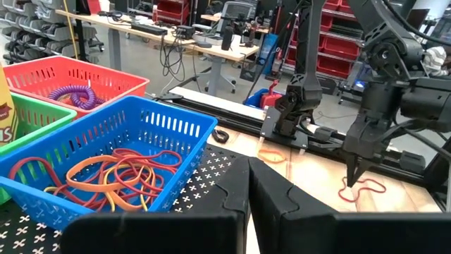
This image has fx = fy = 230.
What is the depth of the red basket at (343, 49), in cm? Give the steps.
True span ≈ 52.5 cm
Opposite edges: (325, 45), (358, 52)
Apparent span = sqrt((358 - 325)^2 + (52 - 45)^2) = 34 px
Depth = focal length * true span / apparent span = 230 * 52.5 / 34 = 355.1 cm
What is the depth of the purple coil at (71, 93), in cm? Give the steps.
True span ≈ 4.8 cm
Opposite edges: (57, 88), (95, 101)
Apparent span = sqrt((95 - 57)^2 + (101 - 88)^2) = 40 px
Depth = focal length * true span / apparent span = 230 * 4.8 / 40 = 27.6 cm
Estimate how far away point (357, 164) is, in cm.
43.6
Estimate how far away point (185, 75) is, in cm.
318.9
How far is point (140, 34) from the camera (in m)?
1.890
